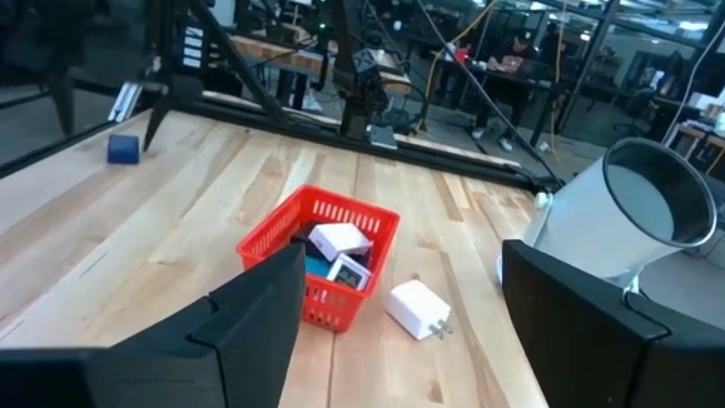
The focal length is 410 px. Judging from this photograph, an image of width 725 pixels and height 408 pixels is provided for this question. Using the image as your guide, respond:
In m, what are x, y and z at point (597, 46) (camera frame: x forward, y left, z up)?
(3.954, -2.365, 1.577)

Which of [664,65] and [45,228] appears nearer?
[45,228]

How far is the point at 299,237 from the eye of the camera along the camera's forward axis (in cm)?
40.5

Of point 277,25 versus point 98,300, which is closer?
point 98,300

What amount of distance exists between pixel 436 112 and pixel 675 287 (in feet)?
8.43

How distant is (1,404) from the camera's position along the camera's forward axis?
36 millimetres

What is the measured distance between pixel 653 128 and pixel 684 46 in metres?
1.01

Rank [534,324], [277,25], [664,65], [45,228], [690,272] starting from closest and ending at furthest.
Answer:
1. [534,324]
2. [45,228]
3. [277,25]
4. [690,272]
5. [664,65]

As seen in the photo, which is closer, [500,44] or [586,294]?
[586,294]

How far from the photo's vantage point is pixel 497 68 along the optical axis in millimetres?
3796

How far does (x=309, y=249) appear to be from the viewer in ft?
1.30

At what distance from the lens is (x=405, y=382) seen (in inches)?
12.38

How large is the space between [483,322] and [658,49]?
4.79 meters

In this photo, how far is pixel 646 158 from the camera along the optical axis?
15.07 inches

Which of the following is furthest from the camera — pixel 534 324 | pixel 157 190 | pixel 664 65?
pixel 664 65

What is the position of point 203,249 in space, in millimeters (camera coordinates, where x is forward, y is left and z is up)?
(401, 155, -44)

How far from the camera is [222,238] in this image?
0.42 m

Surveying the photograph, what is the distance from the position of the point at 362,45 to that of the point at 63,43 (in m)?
0.41

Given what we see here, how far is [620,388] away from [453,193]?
0.64 meters

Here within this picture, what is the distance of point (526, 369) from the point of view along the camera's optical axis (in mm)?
354

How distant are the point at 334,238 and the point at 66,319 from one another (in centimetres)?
21.3

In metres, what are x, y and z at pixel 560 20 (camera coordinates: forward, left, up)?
(3.873, -1.944, 1.801)

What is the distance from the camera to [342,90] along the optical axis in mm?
711
